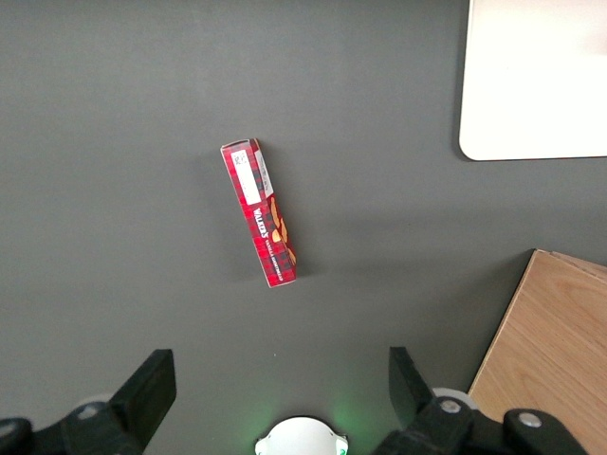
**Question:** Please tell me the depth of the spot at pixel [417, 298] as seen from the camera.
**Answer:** Approx. 66.8cm

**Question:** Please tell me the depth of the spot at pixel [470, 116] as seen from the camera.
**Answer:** Approx. 57.0cm

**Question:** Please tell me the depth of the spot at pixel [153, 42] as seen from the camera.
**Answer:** Approx. 54.2cm

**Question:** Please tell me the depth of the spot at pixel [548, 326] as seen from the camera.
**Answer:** Approx. 55.7cm

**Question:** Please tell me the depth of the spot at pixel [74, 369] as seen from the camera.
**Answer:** Approx. 71.6cm

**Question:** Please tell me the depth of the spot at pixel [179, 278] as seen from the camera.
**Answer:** Approx. 65.7cm

